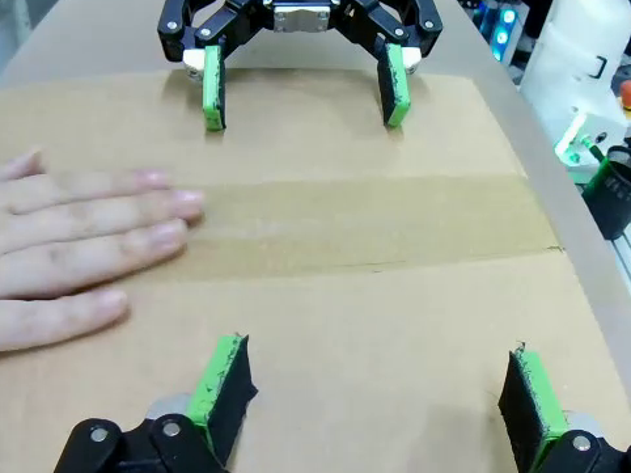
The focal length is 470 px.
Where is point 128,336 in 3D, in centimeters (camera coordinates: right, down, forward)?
(-6.8, 3.6, 16.2)

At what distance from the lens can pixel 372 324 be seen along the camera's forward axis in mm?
173

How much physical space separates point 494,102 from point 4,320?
0.468m

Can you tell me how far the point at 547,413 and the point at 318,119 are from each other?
7.39 inches

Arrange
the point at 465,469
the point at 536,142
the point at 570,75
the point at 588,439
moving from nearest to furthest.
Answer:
1. the point at 588,439
2. the point at 465,469
3. the point at 536,142
4. the point at 570,75

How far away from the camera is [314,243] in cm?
19.5

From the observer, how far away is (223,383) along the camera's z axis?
0.116 meters

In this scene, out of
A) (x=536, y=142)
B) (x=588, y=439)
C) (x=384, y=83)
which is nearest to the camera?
(x=588, y=439)

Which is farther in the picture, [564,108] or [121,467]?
[564,108]

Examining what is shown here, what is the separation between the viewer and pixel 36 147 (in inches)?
8.62

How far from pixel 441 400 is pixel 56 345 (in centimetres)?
13.8

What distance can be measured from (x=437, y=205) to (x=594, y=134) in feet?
1.746

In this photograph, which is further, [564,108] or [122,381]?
[564,108]

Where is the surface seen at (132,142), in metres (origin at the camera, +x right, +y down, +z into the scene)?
(-0.093, -0.047, 0.226)

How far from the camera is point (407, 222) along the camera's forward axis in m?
0.206

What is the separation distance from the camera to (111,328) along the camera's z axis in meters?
0.164

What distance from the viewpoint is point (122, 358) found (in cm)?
15.1

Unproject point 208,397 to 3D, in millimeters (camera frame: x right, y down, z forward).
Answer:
(-27, 39, 111)

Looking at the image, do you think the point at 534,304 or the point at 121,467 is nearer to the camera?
the point at 121,467

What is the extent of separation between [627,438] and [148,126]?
25.8 cm

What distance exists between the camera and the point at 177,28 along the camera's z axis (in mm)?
218

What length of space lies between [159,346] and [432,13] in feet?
0.717

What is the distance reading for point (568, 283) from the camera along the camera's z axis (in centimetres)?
18.9
